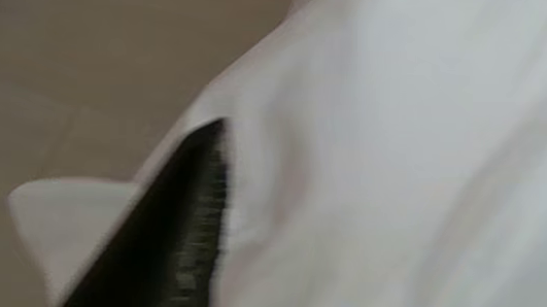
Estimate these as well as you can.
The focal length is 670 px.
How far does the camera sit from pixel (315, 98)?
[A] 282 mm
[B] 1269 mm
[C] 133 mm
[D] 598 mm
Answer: [A] 282 mm
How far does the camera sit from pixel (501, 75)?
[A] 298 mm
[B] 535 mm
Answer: [A] 298 mm
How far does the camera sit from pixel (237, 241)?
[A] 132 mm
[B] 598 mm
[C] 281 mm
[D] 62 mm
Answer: [C] 281 mm
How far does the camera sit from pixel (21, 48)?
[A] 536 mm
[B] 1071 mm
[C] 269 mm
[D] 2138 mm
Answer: [B] 1071 mm
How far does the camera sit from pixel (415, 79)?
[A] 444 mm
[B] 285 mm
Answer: [B] 285 mm
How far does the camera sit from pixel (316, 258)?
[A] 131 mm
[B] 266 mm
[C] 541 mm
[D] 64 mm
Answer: [B] 266 mm
